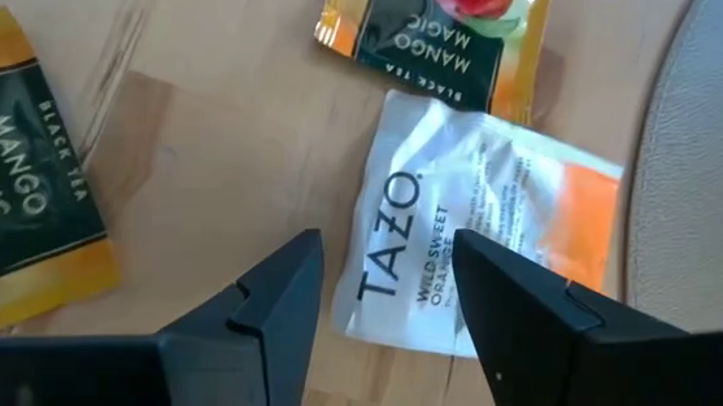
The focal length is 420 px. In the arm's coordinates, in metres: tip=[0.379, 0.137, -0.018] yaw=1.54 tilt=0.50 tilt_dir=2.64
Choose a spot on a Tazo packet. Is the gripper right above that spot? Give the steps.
Tazo packet: at (438, 186)
Going straight down, the gripper lands at: (395, 244)
Gap right in the picture ≈ 0.007 m
Gap up in the picture ≈ 0.015 m
Picture right, in the arm's axes = (cos(yaw), sin(yaw)) = (cos(1.54), sin(1.54)) = (0.031, 1.000)
Picture up, in the arm's axes = (-sin(yaw), cos(yaw)) = (-1.000, 0.031)
Move = gap right × picture right + gap up × picture up = 0.007 × (0.031, 1.000) + 0.015 × (-1.000, 0.031) = (-0.015, 0.007) m
Target = tip + move = (0.379, 0.137) + (-0.015, 0.007) = (0.364, 0.144) m
Distance to move = √((-0.015)² + 0.007²) = 0.017 m
Lined up (within 0.02 m)? 0.017 < 0.02, so yes
